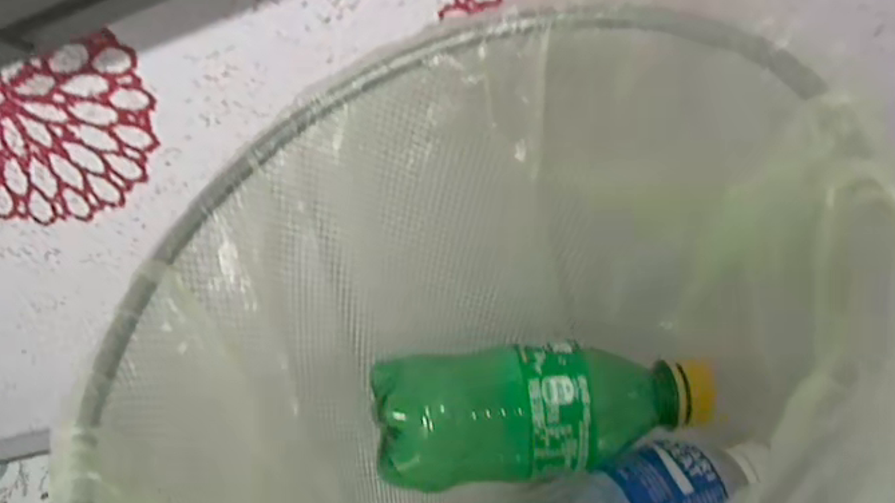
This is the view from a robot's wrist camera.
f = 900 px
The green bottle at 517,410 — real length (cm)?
16.2
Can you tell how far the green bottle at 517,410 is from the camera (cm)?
40.8
